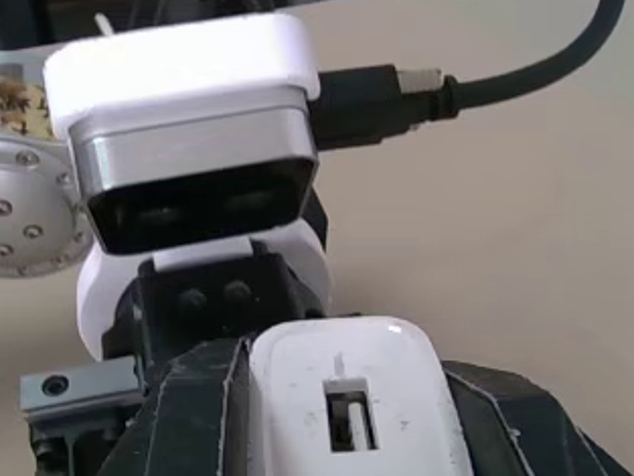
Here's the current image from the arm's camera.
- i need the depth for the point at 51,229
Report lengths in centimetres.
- Looks like 23.7 cm.
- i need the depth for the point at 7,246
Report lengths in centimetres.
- 23.8 cm, roughly.
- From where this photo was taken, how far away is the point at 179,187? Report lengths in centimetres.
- Roughly 14.3 cm.
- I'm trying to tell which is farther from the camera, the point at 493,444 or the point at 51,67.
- I think the point at 51,67.
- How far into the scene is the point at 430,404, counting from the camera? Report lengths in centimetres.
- The point at 430,404 sits about 8.2 cm away.
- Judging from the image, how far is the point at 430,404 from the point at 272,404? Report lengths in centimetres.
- roughly 1.6 cm
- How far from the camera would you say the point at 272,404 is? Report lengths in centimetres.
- About 8.3 cm from the camera.
